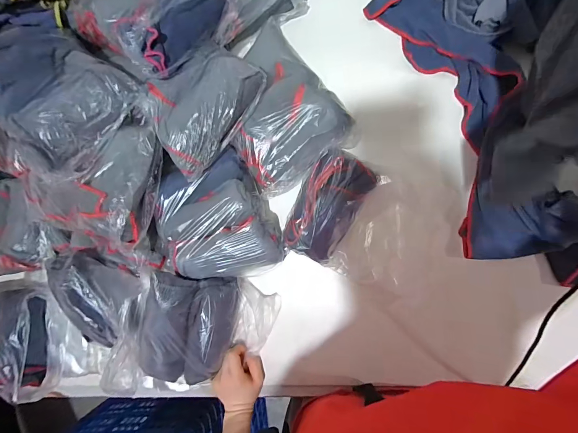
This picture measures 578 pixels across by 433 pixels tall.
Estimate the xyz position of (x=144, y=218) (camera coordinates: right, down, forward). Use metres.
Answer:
(-0.227, 0.003, 0.465)

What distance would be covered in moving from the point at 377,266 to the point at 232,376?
307mm

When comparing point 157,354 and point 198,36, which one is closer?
point 198,36

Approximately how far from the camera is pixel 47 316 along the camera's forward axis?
1.821ft

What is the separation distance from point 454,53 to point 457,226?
10.81 inches

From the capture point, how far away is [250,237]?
467mm

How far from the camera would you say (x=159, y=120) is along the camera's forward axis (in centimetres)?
42.8

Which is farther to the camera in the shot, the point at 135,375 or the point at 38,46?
the point at 135,375

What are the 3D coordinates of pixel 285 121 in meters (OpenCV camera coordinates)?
(-0.006, -0.144, 0.449)

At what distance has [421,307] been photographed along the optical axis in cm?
49.1

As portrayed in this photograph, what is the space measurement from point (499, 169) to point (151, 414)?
1015mm

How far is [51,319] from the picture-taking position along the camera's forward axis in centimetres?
56.1

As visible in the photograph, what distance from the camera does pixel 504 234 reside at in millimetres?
455

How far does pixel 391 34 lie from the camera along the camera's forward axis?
0.50 metres

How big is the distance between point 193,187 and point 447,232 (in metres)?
0.42

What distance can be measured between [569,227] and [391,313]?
280mm

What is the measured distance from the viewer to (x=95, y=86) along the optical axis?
39.5 centimetres

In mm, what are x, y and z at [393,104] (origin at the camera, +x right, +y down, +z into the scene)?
(170, -182, 484)

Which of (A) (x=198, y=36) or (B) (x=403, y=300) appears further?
(B) (x=403, y=300)

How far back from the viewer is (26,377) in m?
0.54

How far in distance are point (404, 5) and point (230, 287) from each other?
544 millimetres
